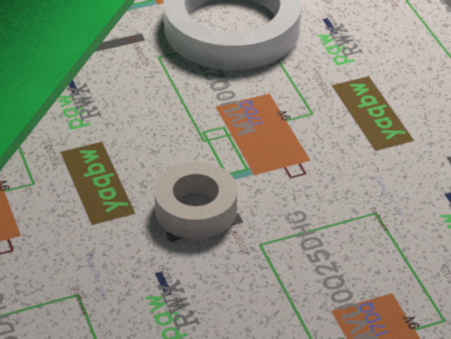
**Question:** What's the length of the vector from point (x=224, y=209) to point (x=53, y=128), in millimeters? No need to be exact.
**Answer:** 163 millimetres

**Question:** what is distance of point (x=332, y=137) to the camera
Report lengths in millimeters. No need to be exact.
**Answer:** 1029 millimetres

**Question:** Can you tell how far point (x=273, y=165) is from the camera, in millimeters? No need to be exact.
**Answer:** 1007 millimetres

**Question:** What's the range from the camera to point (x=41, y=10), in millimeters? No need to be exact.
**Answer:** 1120 millimetres

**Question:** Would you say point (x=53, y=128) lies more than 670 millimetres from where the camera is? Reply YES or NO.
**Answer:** YES

